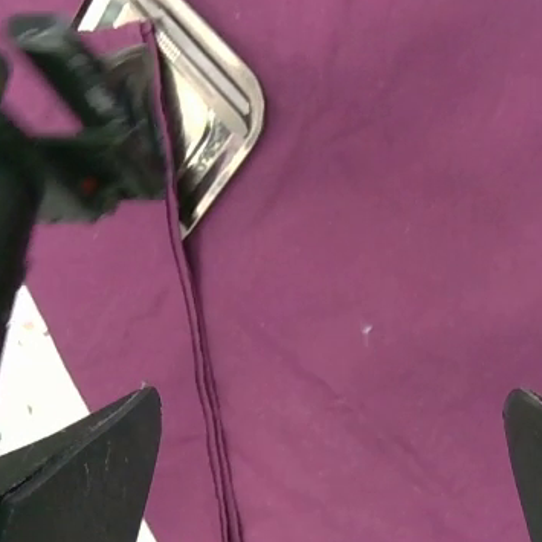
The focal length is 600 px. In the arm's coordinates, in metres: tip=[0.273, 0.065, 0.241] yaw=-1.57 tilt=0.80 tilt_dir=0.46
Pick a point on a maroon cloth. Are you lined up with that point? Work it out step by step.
Maroon cloth: at (530, 168)
Spot straight below the gripper: (497, 300)
Gap right in the image ~ 0.015 m
Gap up in the image ~ 0.075 m
Image right, in the arm's axes = (cos(yaw), sin(yaw)) = (cos(-1.57), sin(-1.57)) = (0.001, -1.000)
Image up, in the arm's axes = (-sin(yaw), cos(yaw)) = (1.000, 0.001)
Move = gap right * image right + gap up * image up = 0.015 * (0.001, -1.000) + 0.075 * (1.000, 0.001) = (0.075, -0.015) m
Target = tip + move = (0.273, 0.065) + (0.075, -0.015) = (0.348, 0.050) m
Distance to move = sqrt(0.075**2 + (-0.015)**2) = 0.076 m
Lined up (within 0.02 m)? 0.076 >= 0.02, so no
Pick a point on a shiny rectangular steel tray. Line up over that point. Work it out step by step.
Shiny rectangular steel tray: at (214, 100)
Spot straight below the gripper: (497, 300)
Gap right in the image ~ -0.188 m
Gap up in the image ~ 0.124 m
Image right, in the arm's axes = (cos(yaw), sin(yaw)) = (cos(-1.57), sin(-1.57)) = (0.001, -1.000)
Image up, in the arm's axes = (-sin(yaw), cos(yaw)) = (1.000, 0.001)
Move = gap right * image right + gap up * image up = -0.188 * (0.001, -1.000) + 0.124 * (1.000, 0.001) = (0.124, 0.188) m
Target = tip + move = (0.273, 0.065) + (0.124, 0.188) = (0.397, 0.253) m
Distance to move = sqrt(0.124**2 + 0.188**2) = 0.225 m
Lined up before the move (within 0.02 m)? 0.225 >= 0.02, so no
